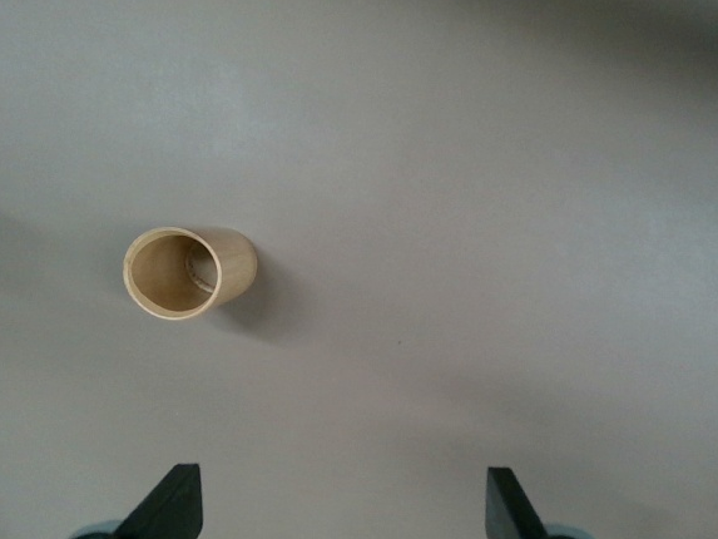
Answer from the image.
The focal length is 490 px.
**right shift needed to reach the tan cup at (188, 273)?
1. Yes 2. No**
2

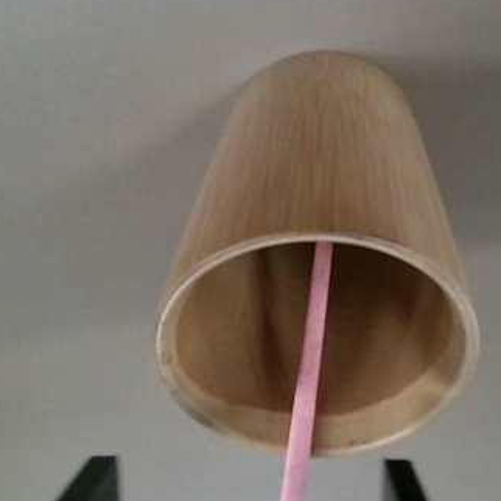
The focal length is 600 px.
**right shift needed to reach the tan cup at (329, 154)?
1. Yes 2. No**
1

